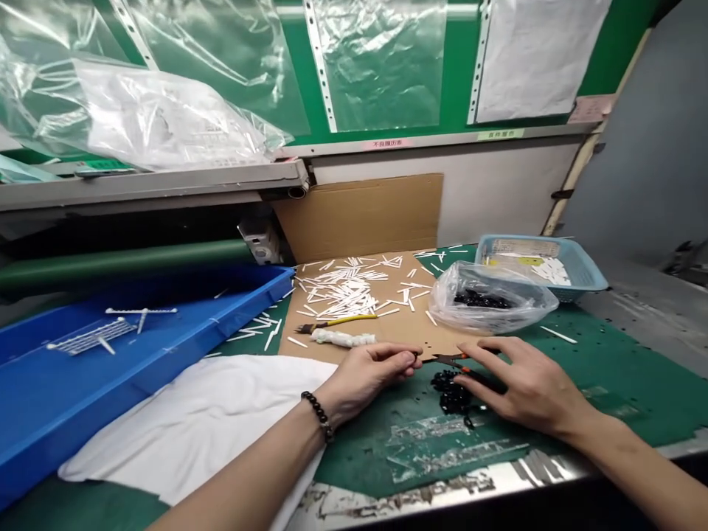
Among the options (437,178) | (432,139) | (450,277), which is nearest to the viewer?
(450,277)

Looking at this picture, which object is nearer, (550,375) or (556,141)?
(550,375)

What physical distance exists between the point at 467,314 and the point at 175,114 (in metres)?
0.656

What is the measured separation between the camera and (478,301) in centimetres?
44.1

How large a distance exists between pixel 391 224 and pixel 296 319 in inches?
16.05

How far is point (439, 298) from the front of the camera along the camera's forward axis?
16.20 inches

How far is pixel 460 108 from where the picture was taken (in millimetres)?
470

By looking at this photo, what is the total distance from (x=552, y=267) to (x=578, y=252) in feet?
0.216

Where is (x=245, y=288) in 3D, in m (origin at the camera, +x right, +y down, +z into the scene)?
(-0.271, 0.077, 0.610)

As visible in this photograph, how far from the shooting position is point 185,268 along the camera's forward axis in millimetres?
541

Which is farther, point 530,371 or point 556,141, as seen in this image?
point 556,141

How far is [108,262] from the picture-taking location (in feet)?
1.580

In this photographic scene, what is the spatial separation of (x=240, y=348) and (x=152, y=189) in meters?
0.375

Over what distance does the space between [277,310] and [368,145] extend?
51.0cm

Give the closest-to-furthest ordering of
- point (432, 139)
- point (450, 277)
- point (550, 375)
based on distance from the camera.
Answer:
point (550, 375), point (450, 277), point (432, 139)

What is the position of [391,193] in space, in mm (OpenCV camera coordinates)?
(96, -240, 587)

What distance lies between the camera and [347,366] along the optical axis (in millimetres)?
282

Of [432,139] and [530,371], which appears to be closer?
[530,371]

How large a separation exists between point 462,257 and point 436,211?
0.635 feet

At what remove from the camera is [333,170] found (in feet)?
1.853

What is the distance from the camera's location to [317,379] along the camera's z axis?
12.96 inches

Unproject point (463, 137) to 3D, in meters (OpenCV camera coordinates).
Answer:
(0.243, -0.375, 0.506)

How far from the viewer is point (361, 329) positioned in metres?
0.423
